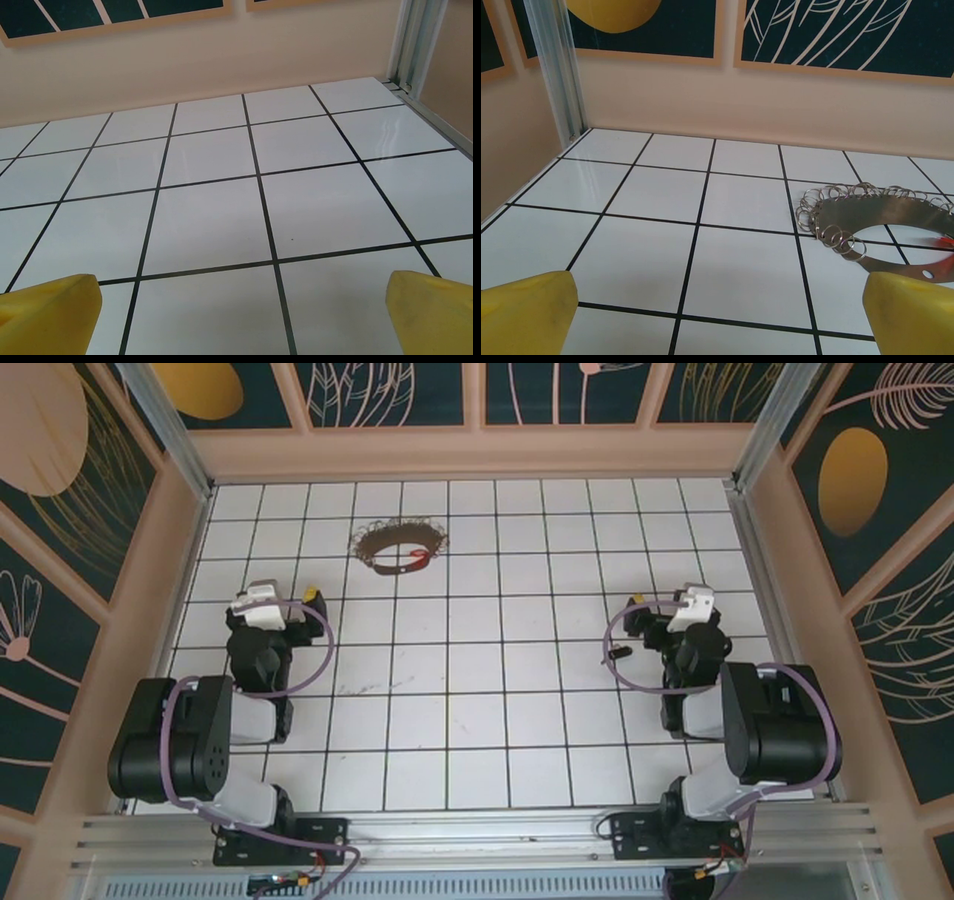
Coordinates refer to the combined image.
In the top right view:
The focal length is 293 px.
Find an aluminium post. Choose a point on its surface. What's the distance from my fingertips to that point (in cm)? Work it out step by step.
Where the fingertips would meet: at (720, 285), depth: about 9.4 cm
Aluminium post: at (555, 66), depth: about 43.8 cm
Ahead = object depth - fingertip depth = 43.8 - 9.4 = 34.4 cm
Right of the fingertips: about -24.5 cm
Down from the fingertips: about -20.4 cm
Straight-line distance = sqrt(ahead^2 + right^2 + down^2) = sqrt(34.4^2 + (-24.5)^2 + (-20.4)^2) = 46.9 cm
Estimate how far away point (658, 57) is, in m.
0.447
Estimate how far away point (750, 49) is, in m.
0.429
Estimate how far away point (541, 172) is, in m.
0.359
